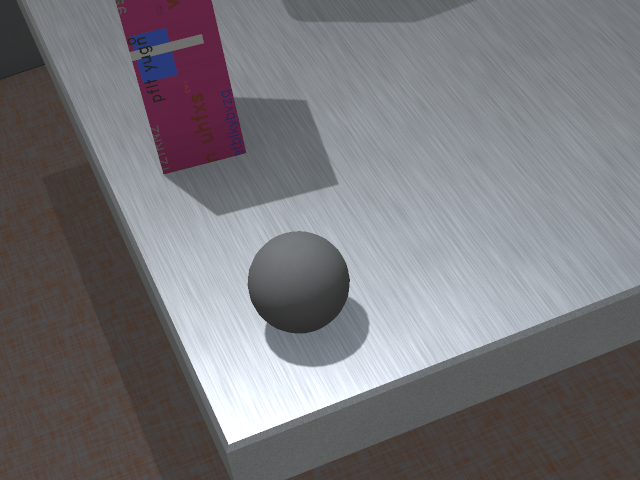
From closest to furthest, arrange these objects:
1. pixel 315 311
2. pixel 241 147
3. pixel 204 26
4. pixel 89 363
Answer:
1. pixel 315 311
2. pixel 204 26
3. pixel 241 147
4. pixel 89 363

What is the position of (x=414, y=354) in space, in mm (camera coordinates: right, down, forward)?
(36, 44, 586)

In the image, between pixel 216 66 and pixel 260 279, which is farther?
pixel 216 66

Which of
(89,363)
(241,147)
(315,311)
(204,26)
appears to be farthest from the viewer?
(89,363)

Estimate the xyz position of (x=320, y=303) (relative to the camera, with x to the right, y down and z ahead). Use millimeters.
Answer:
(0, 24, 581)

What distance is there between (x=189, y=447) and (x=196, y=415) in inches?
1.84

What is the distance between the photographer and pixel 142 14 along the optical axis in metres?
0.64

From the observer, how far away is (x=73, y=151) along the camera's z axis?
213.3 centimetres

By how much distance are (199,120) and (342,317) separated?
12.6cm

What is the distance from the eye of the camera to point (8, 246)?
199.7 cm

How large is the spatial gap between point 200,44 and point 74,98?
0.12 m

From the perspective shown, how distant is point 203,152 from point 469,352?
17.4 cm

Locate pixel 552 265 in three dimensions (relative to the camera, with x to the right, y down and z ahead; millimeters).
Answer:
(93, 10, 612)

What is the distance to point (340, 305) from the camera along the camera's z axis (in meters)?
0.59

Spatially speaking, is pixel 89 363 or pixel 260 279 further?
pixel 89 363

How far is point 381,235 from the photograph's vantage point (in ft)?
2.10

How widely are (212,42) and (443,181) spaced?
11.6cm

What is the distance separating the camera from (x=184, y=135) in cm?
68.2

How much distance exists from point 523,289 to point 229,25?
9.86 inches

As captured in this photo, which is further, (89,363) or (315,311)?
(89,363)

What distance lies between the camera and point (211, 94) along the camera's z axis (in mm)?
671

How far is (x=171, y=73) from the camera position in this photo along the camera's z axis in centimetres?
66.0

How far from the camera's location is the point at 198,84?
0.67 metres
